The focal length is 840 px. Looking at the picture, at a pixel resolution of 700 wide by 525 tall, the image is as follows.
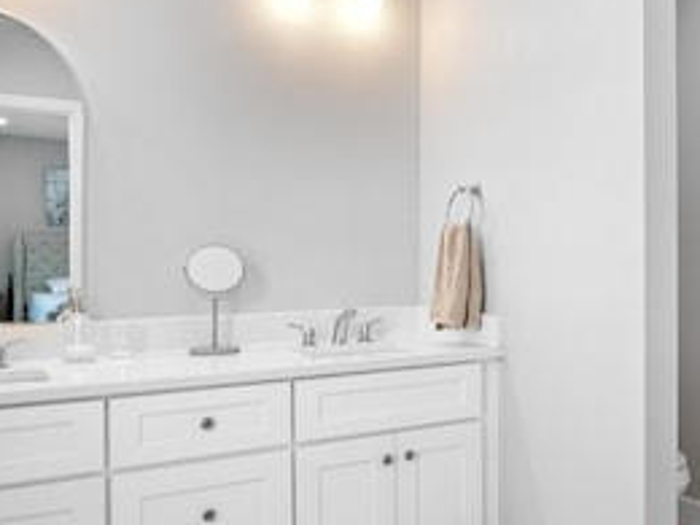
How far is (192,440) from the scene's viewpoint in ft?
7.80

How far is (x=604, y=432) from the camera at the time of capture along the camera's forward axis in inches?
90.3

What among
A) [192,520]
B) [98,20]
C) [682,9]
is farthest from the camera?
[682,9]

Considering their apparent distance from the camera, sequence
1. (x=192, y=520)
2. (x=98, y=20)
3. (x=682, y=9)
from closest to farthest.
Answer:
1. (x=192, y=520)
2. (x=98, y=20)
3. (x=682, y=9)

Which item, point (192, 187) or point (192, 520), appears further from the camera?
point (192, 187)

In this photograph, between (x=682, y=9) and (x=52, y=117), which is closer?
(x=52, y=117)

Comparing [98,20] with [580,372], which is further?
[98,20]

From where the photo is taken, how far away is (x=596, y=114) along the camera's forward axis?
2.31 metres

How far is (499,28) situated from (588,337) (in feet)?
3.60

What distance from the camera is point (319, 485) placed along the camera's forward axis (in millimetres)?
2502

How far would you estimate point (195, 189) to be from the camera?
293 cm

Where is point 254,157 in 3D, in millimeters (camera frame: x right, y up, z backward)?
(-298, 358, -3005)

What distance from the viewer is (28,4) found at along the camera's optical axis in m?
2.76

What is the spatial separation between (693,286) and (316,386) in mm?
1768

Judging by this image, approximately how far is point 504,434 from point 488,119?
1063 millimetres

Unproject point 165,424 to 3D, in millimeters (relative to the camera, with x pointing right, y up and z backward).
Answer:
(-451, -418, -2353)

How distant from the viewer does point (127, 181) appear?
9.36 feet

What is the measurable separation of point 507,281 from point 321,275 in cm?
70

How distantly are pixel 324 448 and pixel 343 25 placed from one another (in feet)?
4.99

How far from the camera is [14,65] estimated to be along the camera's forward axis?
276cm

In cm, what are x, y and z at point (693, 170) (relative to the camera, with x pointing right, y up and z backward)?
(144, 39, -333)

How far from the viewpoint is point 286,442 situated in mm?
2470

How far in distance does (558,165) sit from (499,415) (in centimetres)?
86
